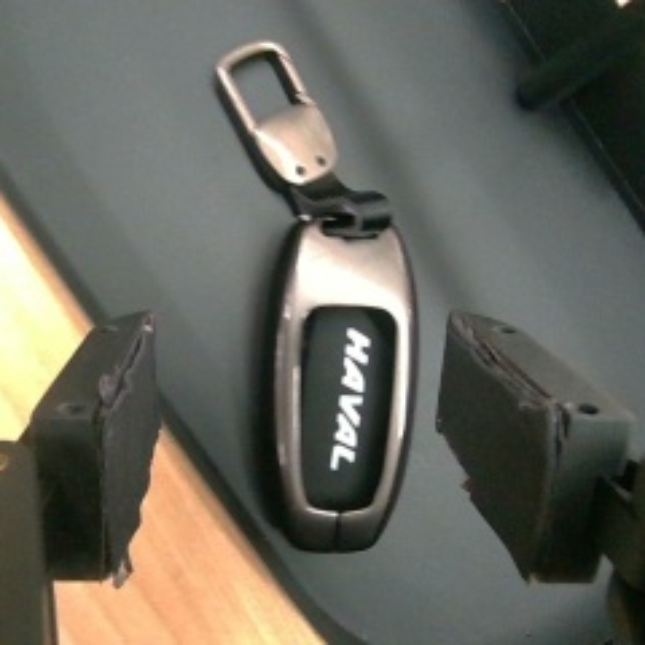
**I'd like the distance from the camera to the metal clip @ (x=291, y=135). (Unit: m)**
0.16 metres

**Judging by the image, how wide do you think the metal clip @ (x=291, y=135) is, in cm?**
2 centimetres

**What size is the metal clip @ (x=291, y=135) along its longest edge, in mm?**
43 millimetres

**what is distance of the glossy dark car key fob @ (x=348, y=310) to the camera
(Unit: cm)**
15 centimetres

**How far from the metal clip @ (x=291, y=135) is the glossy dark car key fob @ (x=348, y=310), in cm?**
5 centimetres

